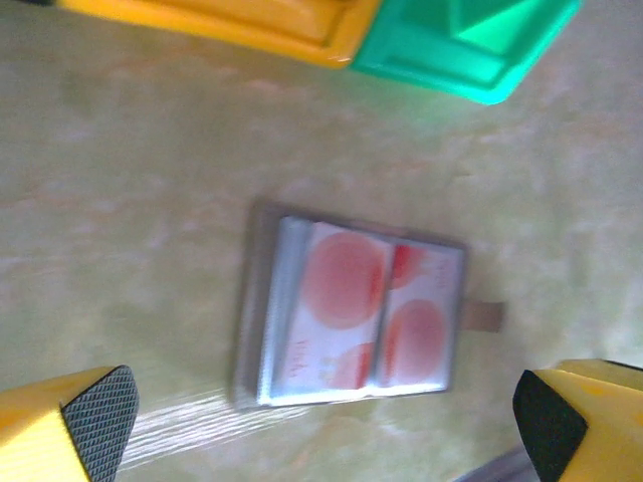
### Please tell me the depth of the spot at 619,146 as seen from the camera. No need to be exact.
41 cm.

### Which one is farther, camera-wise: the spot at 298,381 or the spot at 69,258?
The spot at 298,381 is further away.

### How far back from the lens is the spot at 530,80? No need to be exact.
Maybe 32 cm.

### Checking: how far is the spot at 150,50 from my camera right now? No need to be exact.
It's about 17 cm away.

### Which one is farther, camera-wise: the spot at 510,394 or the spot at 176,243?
The spot at 510,394 sits farther back.

